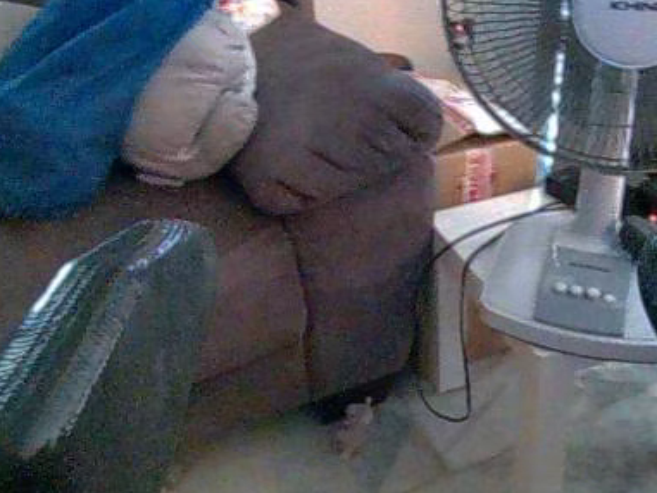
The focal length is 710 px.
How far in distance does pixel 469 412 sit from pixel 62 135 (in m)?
0.764

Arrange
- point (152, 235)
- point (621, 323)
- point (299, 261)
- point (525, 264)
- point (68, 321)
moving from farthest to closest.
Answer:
point (299, 261) > point (525, 264) > point (621, 323) > point (152, 235) > point (68, 321)

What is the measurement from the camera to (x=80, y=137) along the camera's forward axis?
0.887m

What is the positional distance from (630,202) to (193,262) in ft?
3.172

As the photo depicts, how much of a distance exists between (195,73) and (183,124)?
6.9 cm

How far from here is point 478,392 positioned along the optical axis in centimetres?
121.4

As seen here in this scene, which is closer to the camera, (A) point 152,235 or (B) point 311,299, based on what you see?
(A) point 152,235

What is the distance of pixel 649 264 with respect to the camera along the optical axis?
100 millimetres

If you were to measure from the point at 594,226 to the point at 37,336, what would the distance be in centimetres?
87.3

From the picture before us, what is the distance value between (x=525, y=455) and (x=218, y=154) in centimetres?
57.7

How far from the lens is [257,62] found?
1035 millimetres

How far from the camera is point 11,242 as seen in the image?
89.6cm

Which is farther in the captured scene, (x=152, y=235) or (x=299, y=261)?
(x=299, y=261)

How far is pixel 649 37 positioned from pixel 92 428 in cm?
59.7

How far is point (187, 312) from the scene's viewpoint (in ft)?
0.314

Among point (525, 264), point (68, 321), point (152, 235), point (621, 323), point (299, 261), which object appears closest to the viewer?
point (68, 321)

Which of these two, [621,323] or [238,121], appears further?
[238,121]

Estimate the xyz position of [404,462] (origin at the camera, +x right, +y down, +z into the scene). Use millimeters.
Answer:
(120, 339, 1111)

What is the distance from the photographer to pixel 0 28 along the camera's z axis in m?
1.047

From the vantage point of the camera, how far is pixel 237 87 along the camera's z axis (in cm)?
93.4

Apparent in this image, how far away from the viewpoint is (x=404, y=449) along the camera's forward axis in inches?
44.57

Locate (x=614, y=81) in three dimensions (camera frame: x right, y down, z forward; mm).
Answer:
(269, -155, 628)

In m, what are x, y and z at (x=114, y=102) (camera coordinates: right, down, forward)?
(-0.272, -0.185, 0.900)
